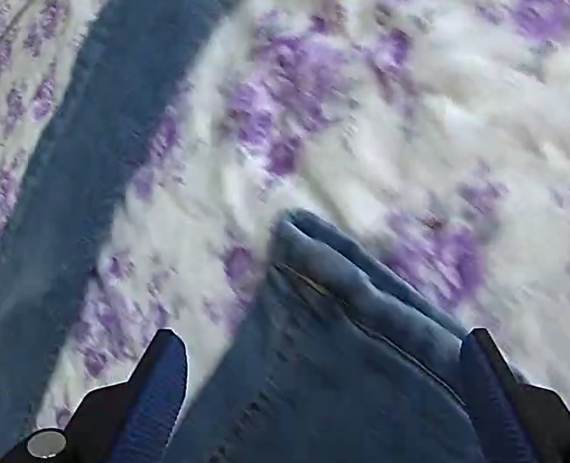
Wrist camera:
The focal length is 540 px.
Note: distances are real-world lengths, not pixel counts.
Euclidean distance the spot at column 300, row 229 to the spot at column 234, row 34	10.4 centimeters
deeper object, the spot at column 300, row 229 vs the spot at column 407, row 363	The spot at column 300, row 229
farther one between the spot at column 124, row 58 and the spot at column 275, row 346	The spot at column 124, row 58
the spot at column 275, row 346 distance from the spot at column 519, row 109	11.3 centimeters
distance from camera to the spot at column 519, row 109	14.3 centimeters
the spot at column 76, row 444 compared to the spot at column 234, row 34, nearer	The spot at column 76, row 444
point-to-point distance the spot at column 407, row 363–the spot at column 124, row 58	23.2 centimeters
